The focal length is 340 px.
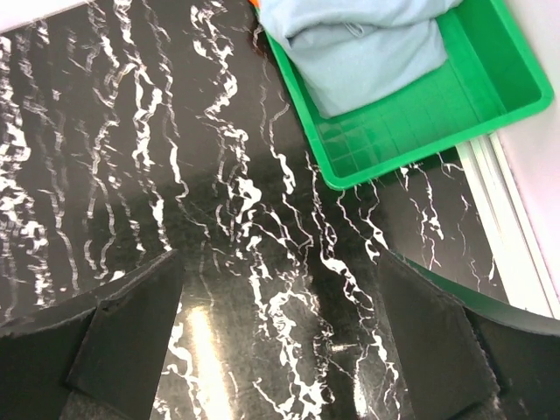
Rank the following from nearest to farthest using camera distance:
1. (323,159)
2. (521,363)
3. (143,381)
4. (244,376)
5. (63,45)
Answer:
(521,363), (143,381), (323,159), (244,376), (63,45)

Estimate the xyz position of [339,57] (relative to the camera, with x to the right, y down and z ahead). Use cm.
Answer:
(6.1, -17.3, 37.7)

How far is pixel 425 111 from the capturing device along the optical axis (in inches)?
16.48

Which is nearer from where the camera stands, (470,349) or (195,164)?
(470,349)

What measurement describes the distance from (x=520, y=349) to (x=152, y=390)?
10.9cm

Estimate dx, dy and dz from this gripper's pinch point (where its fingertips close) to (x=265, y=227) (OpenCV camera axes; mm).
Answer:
(-21, -2, 282)

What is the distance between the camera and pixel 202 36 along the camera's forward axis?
0.477 m

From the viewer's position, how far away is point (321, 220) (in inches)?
16.61

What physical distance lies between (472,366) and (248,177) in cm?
38.4

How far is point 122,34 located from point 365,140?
38.4 centimetres

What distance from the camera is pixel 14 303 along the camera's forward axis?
467 mm

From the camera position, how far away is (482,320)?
0.075 metres

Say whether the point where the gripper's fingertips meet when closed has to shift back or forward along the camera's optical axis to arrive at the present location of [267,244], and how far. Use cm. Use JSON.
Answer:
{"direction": "forward", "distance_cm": 27.8}

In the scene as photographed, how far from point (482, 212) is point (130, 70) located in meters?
0.504

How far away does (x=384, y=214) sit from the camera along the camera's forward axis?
413mm

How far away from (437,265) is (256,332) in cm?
22.9

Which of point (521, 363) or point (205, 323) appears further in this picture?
point (205, 323)

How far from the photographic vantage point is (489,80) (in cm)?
40.9

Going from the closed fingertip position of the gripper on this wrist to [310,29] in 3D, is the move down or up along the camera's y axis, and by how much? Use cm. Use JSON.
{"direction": "up", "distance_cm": 20.0}

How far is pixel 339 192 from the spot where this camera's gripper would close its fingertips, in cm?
28.7

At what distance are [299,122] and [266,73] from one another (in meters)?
0.084

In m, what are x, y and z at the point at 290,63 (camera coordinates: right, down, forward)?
(0.009, -0.176, 0.400)

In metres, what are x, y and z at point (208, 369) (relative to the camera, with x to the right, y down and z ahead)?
(-0.092, 0.192, 0.419)

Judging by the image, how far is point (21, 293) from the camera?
467 mm

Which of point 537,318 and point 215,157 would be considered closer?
point 537,318

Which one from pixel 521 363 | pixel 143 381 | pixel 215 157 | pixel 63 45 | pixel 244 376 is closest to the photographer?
pixel 521 363

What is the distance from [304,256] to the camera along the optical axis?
420mm
